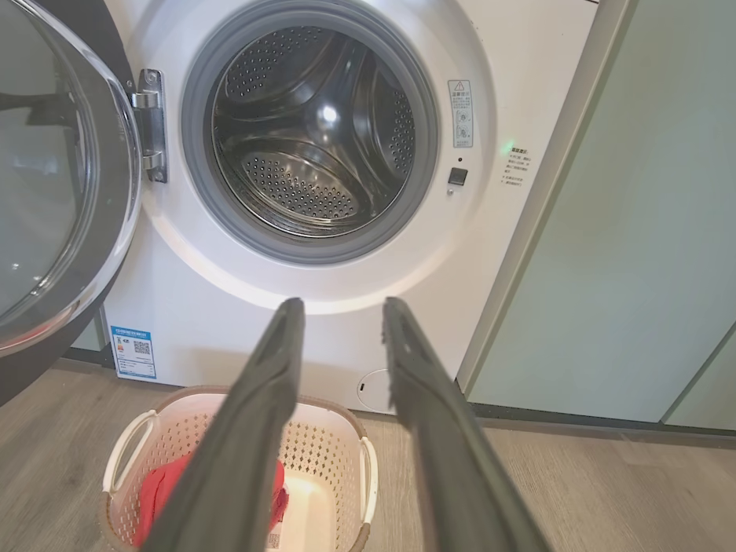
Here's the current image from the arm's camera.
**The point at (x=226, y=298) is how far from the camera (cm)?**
The camera is 59.2 cm from the point at (x=226, y=298).

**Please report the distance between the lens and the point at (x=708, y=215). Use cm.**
About 54.4 cm.

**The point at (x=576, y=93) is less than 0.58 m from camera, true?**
yes

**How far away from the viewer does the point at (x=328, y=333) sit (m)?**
Roughly 0.626 m.

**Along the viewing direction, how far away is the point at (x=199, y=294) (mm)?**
I'd estimate 588 mm.

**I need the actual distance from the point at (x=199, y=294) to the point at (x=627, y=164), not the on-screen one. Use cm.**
About 62.4 cm apart.

